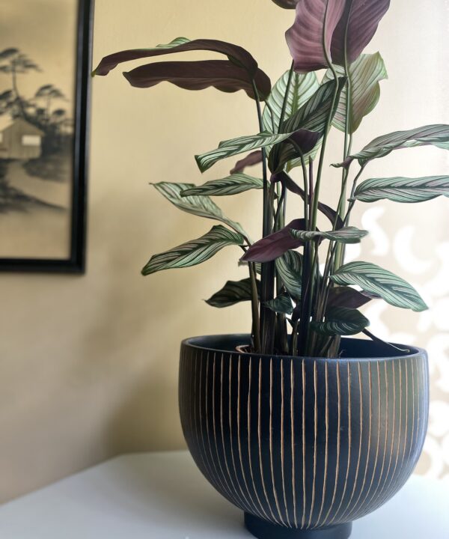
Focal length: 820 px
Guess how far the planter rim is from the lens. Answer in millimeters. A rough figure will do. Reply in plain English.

953 mm.

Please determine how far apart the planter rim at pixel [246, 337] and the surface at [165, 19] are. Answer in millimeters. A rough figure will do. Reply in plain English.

My estimate is 441 mm.

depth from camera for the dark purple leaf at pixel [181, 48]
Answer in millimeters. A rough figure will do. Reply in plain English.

Approximately 766 mm.

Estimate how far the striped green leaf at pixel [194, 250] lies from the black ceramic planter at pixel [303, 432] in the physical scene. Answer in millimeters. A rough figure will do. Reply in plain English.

221 mm

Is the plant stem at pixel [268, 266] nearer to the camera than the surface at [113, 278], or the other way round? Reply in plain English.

The plant stem at pixel [268, 266].

